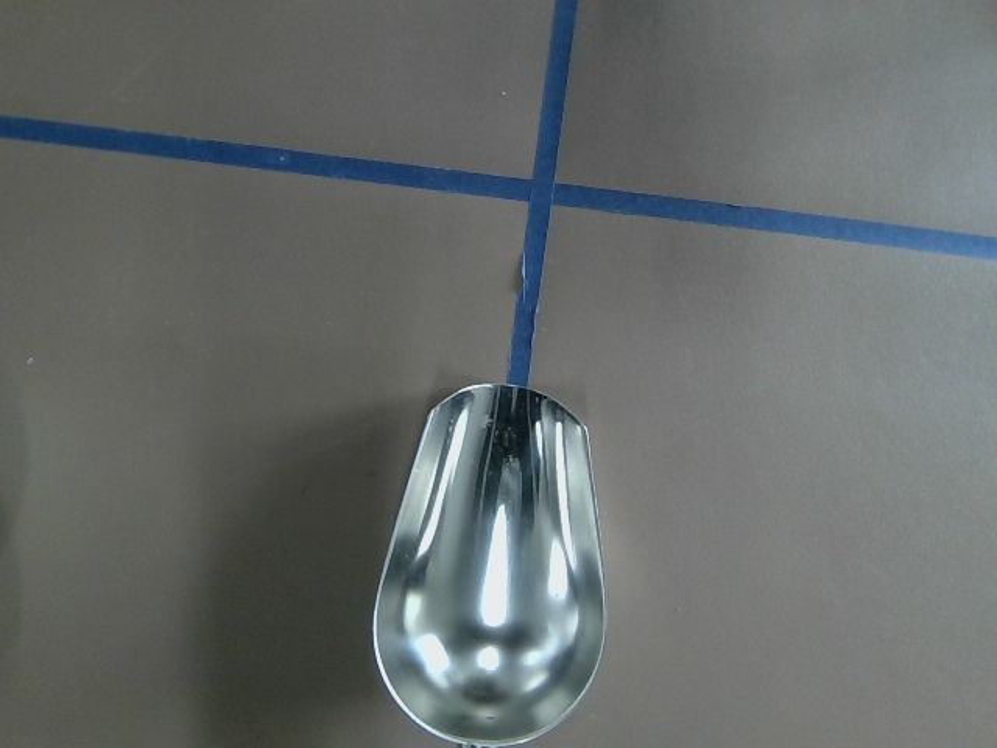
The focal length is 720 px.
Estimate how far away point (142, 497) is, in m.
0.338
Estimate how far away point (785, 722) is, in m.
0.345
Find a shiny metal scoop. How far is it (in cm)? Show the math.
Pixel: (493, 592)
Opposite edges: (384, 566), (602, 566)
Size in the image = 602 - 384 = 218 px
Real size ~ 9.5 cm
Depth = focal length * real size / size in the image = 720 * 9.5 / 218 = 31.4 cm
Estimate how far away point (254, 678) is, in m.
0.343
